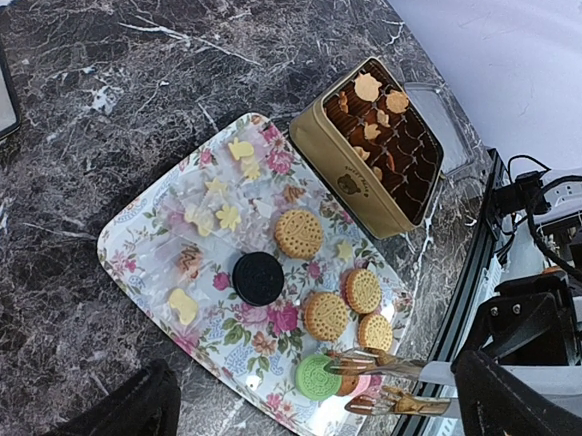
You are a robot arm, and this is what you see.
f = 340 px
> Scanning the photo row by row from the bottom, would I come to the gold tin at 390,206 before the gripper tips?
No
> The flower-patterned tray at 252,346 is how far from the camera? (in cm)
26.7
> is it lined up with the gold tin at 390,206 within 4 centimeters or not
No
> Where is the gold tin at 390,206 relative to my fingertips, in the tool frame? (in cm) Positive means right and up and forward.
8.1, -7.0, 26.7
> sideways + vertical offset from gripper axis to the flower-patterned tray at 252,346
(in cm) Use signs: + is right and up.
-5.3, -13.5
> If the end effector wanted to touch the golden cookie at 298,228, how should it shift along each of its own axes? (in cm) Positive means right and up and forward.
-1.6, -7.1, 22.1
